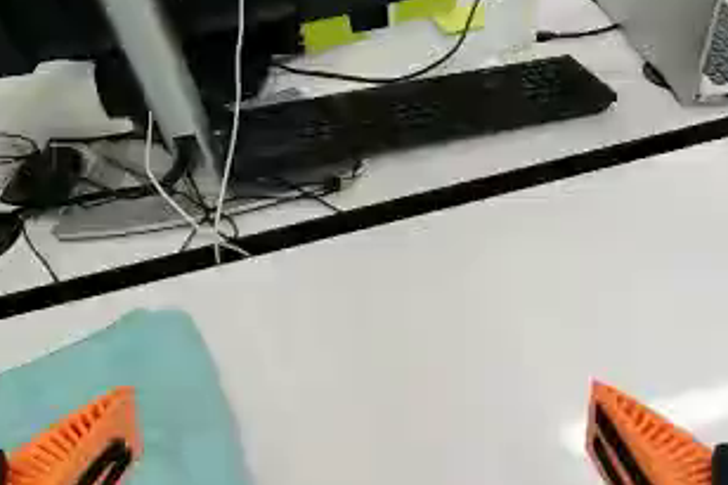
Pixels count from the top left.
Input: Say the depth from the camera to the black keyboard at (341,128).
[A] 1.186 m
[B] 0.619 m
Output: [B]
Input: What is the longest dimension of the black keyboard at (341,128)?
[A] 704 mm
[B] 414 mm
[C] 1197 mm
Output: [B]
